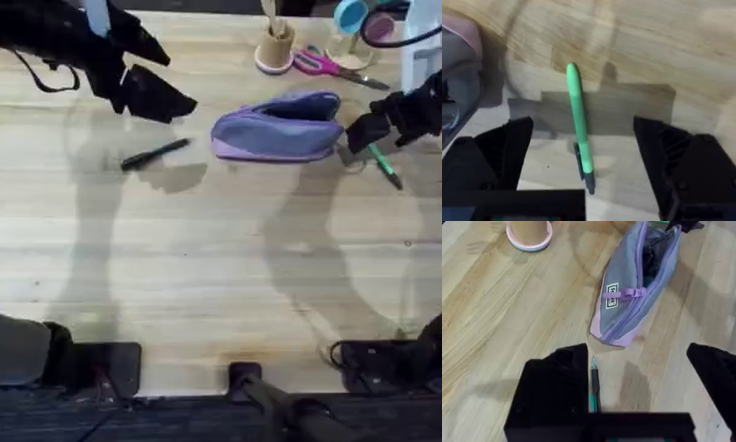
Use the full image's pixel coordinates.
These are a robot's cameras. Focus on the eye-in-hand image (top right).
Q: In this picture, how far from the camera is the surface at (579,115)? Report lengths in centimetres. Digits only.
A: 20.1
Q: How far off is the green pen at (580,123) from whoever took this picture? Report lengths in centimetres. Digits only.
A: 20.5
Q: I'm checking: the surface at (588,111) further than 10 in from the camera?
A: no
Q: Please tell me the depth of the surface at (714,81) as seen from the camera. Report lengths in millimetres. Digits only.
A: 186
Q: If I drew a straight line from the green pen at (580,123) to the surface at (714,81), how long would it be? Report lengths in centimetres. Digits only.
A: 11.7
